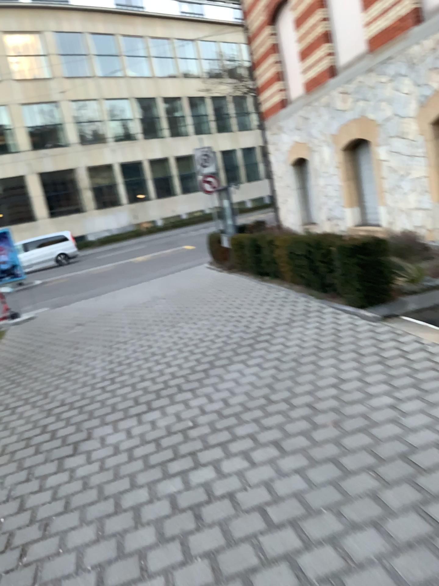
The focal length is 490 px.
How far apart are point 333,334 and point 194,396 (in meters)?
1.61

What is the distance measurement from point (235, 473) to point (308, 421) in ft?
2.28

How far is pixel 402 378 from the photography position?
3605 mm

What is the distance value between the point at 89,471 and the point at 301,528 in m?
1.61

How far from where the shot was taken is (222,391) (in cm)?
414

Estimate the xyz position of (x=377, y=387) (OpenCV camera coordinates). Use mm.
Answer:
(1138, 718, 3514)

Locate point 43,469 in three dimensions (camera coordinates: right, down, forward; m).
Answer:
(-1.22, 1.27, 3.41)

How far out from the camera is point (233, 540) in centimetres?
221

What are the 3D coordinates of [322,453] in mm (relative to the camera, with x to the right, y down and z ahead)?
(592, 948, 2793)

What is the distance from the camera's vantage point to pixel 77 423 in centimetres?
411

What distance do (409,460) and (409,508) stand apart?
1.33 ft

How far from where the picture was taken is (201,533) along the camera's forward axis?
2.31 m

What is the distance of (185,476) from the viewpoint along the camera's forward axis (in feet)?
9.44

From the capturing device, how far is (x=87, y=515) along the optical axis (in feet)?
8.89

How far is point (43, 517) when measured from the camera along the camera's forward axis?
2791mm

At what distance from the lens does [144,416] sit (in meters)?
3.94
